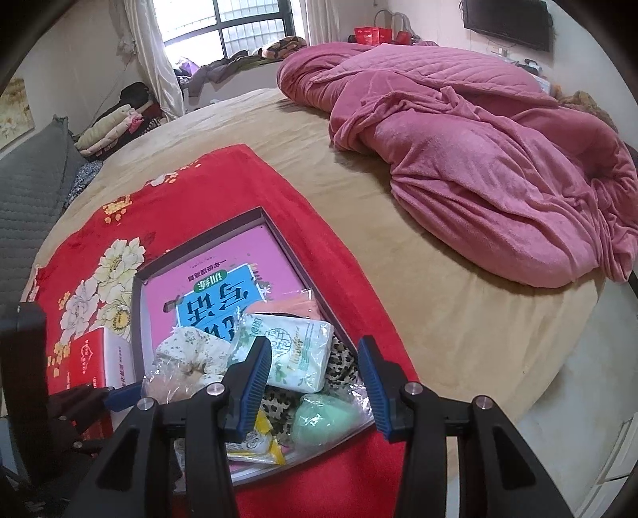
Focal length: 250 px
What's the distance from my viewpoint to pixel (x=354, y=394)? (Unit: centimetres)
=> 16.4 cm or so.
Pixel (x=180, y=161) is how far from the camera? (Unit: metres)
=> It's 0.626 m away.
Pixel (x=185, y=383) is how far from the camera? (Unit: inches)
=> Somewhere near 6.6 in.
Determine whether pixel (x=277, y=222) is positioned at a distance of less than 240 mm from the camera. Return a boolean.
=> false
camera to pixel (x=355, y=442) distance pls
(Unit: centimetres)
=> Close to 17.3 cm.
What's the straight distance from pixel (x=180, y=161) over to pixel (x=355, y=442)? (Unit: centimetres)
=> Roughly 82.9 cm.
